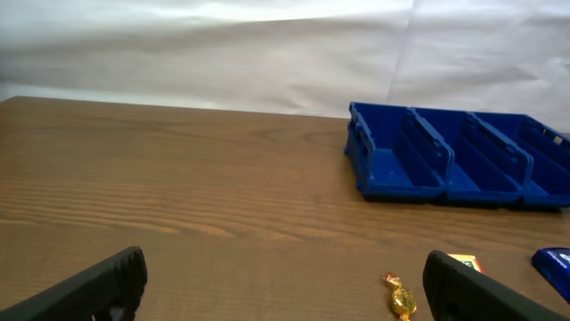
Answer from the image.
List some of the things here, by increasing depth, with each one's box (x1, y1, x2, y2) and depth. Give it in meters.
gold wrapped candy: [384, 272, 417, 321]; 0.254 m
blue plastic bin: [413, 108, 532, 205]; 0.405 m
blue plastic bin: [476, 112, 570, 207]; 0.410 m
blue plastic bin: [346, 103, 452, 201]; 0.485 m

